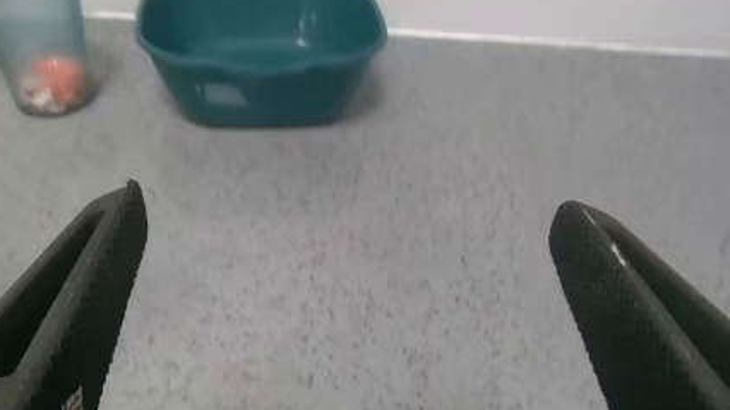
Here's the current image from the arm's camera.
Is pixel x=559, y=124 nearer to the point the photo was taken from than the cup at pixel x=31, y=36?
nope
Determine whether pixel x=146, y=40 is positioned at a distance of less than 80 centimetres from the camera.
yep
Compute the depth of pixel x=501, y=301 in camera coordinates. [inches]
15.0
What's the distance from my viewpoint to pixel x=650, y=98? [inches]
24.3
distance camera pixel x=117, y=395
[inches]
11.4
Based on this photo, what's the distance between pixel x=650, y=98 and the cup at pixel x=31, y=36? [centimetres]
59.2
